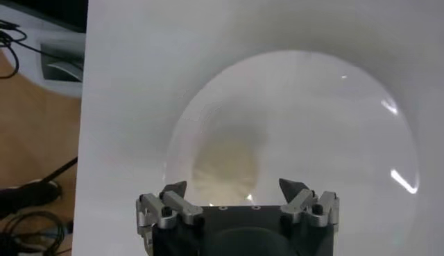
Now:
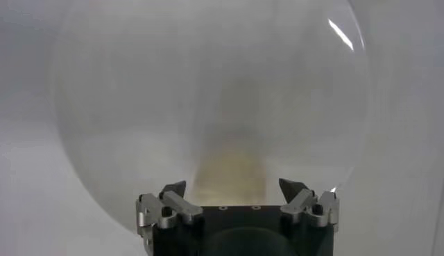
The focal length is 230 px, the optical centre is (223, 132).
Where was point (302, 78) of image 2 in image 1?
[354, 162]
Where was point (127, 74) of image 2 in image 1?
[215, 155]
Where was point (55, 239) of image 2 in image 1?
out of view
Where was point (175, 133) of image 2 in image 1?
[247, 201]
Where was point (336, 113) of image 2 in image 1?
[385, 193]
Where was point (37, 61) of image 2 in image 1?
[153, 144]
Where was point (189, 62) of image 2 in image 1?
[261, 147]
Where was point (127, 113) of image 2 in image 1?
[212, 184]
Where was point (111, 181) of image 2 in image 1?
hidden
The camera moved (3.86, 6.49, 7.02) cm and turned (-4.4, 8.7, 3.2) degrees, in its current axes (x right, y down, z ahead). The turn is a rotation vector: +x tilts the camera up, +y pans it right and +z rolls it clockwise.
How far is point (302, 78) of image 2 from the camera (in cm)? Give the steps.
Same point in image 1: (354, 162)
Lens distortion: small
With the camera's turn undone = (354, 162) rotated by (4.4, -8.7, -3.2) degrees = (311, 137)
Parallax in y = 137 - 78 = 59 px
Pixels from centre = 137 - 132 = 5 px
Depth = (focal length × move down - pixels from centre × move ahead) / parallax = (230 × 6.49 - 5 × 7.02) / 59 = (1492.7 - 35.1) / 59 = 1457.6 / 59 = 24.7 cm
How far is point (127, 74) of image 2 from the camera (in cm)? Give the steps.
Same point in image 1: (215, 155)
Lens distortion: small
With the camera's turn undone = (215, 155) rotated by (4.4, -8.7, -3.2) degrees = (181, 139)
Parallax in y = 139 - 74 = 65 px
Pixels from centre = 139 - 132 = 7 px
Depth = (focal length × move down - pixels from centre × move ahead) / parallax = (230 × 6.49 - 7 × 7.02) / 65 = (1492.7 - 49.14) / 65 = 1443.56 / 65 = 22.2 cm
